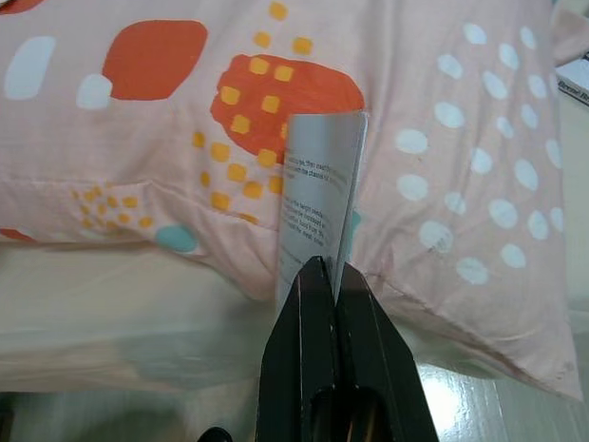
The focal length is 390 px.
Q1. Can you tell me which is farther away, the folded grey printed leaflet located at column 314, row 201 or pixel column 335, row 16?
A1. Pixel column 335, row 16.

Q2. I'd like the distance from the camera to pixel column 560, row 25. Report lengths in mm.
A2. 328 mm.

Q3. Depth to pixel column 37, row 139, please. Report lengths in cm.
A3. 25.1 cm.

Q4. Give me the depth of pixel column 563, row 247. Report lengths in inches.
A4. 7.8 in.

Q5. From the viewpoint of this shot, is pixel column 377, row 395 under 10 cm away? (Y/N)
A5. Y.

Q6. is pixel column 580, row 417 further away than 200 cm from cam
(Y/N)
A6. N.

